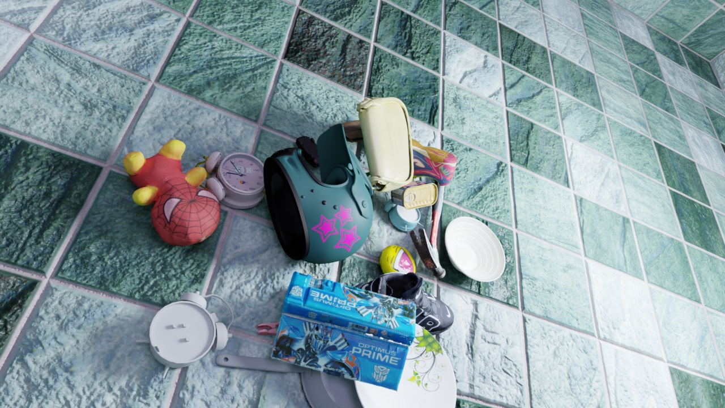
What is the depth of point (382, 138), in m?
1.153
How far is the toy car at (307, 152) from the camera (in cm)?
123.6
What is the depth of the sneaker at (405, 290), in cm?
107.8
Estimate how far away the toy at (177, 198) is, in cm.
98.7
